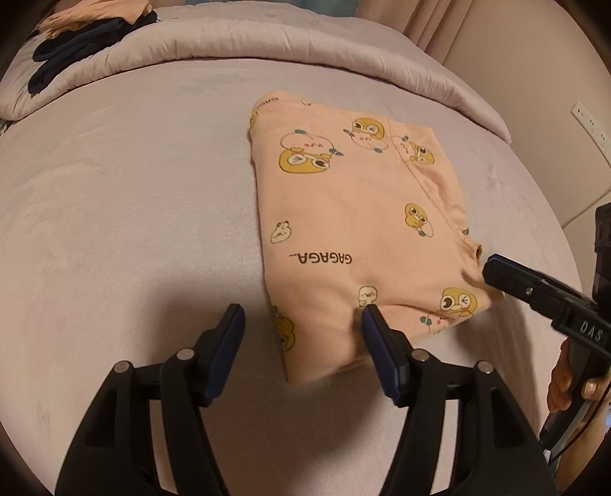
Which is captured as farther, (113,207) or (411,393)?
(113,207)

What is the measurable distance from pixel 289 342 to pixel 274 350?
11mm

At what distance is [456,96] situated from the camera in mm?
404

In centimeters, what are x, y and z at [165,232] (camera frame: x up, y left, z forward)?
(1.0, 8.5, 12.2)

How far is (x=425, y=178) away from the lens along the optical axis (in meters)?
0.172

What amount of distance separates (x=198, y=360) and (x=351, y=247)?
3.56 inches

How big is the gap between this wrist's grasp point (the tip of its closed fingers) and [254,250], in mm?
46

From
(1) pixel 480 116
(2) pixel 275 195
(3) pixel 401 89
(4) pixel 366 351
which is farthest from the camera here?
(1) pixel 480 116

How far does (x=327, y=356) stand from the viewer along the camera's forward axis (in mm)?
100

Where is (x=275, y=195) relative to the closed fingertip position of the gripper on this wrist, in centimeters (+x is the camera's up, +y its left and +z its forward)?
(6.6, 1.9, 0.3)

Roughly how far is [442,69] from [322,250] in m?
0.784

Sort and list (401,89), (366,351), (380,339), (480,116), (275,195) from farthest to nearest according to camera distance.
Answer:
(480,116) > (401,89) > (275,195) > (366,351) > (380,339)

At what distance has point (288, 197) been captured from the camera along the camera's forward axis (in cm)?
13.0

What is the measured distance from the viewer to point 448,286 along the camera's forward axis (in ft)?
0.428

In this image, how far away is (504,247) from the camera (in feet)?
0.664

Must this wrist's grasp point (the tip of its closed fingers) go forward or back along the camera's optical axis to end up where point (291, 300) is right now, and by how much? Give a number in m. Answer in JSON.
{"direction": "back", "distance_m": 0.021}

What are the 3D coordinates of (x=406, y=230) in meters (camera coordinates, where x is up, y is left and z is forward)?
(0.012, -0.062, 0.138)

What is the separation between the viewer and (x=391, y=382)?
0.222 feet

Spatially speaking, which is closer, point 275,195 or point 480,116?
point 275,195

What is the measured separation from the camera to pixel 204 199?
0.461 feet

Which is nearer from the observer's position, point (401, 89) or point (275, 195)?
point (275, 195)

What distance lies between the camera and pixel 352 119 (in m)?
0.186

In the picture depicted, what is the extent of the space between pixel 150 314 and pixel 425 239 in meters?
0.169

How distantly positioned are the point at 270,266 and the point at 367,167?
0.098 m

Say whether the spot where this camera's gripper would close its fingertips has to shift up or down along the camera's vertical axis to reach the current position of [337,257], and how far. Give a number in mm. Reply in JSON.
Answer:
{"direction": "up", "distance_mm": 31}

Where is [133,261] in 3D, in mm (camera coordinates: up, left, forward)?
(-7, 100, 108)

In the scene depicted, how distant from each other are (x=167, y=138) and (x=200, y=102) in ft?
0.249
